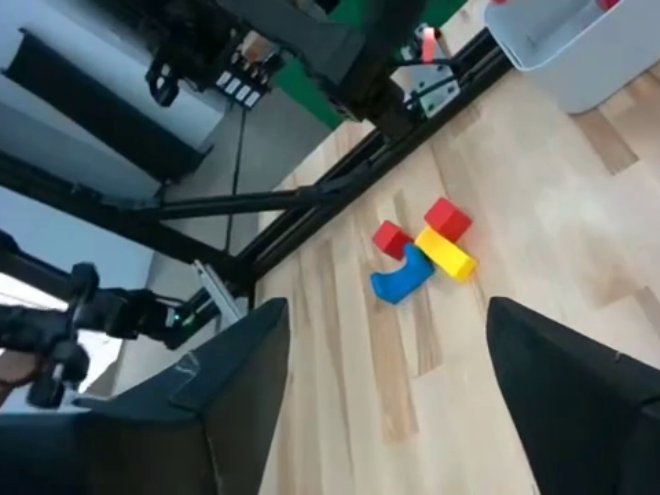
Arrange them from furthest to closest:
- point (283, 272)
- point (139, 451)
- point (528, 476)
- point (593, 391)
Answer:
1. point (283, 272)
2. point (528, 476)
3. point (593, 391)
4. point (139, 451)

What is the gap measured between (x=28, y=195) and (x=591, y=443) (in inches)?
26.81

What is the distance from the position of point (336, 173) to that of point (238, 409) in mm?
604

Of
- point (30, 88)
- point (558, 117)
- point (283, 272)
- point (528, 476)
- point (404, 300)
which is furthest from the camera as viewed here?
point (30, 88)

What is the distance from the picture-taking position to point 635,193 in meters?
0.33

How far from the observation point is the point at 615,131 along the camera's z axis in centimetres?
36.0

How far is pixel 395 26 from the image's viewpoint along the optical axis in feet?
1.52

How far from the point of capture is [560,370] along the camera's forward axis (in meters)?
0.07

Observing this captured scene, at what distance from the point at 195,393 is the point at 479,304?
371 millimetres

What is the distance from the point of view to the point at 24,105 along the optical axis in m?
3.76

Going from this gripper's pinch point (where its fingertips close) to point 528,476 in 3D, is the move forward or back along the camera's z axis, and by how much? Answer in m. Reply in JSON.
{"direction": "forward", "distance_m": 0.199}

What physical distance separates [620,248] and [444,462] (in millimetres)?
220

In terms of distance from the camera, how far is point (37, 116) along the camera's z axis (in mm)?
3819

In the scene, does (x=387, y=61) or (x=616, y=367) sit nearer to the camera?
(x=616, y=367)

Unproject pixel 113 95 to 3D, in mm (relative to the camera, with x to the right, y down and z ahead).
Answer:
(-1758, -1239, 3721)

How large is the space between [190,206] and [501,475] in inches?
19.86

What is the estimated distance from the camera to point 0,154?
577 mm

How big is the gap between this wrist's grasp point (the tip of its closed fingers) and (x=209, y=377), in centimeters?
5.4

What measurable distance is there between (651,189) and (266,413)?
35.3 cm

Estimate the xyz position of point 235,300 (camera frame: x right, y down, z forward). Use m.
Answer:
(-0.153, 0.086, 0.741)

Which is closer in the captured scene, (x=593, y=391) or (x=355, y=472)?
(x=593, y=391)

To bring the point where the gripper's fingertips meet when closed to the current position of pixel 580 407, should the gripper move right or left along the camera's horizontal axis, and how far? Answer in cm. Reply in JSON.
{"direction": "right", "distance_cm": 2.3}

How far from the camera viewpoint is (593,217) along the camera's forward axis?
345 millimetres

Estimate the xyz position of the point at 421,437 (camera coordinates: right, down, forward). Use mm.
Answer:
(81, 168, 389)

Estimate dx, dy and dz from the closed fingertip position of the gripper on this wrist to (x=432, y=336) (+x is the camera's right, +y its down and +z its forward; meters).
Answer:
(0.082, 0.067, 0.317)

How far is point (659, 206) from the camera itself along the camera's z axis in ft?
1.01

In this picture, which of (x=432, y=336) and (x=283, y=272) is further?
(x=283, y=272)
